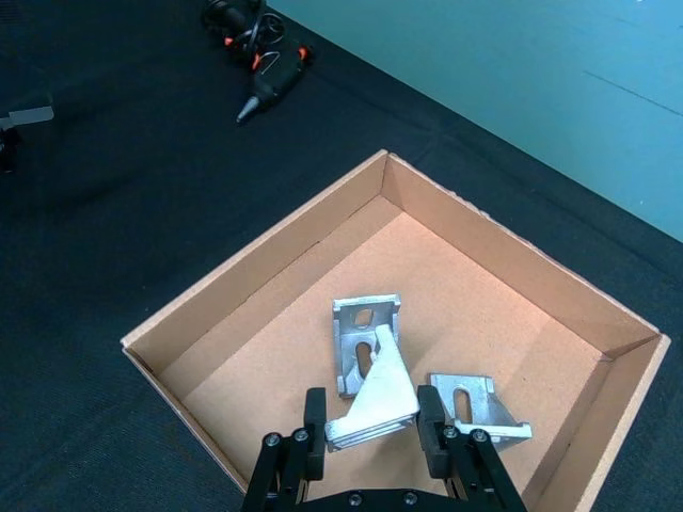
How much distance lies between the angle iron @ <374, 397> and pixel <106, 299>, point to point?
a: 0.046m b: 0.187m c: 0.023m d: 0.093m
b: 0.187m
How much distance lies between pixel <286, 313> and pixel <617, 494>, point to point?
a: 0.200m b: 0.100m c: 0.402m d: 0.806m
a: 0.200m
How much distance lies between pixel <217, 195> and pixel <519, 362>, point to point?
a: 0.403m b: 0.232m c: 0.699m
b: 0.232m
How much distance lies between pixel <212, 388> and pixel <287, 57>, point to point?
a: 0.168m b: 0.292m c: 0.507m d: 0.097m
b: 0.292m
